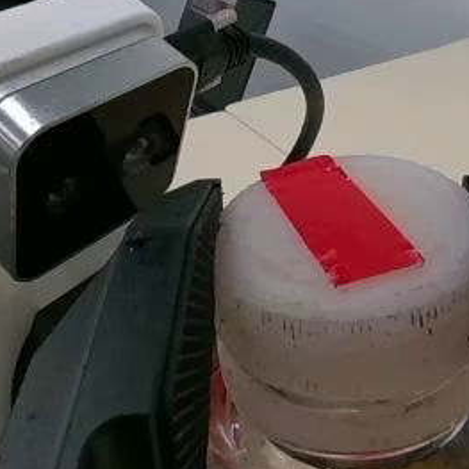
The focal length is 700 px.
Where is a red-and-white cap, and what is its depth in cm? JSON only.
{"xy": [348, 271], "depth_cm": 8.2}
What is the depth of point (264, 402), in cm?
10.0
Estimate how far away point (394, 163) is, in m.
0.10
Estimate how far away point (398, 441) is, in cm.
8.6
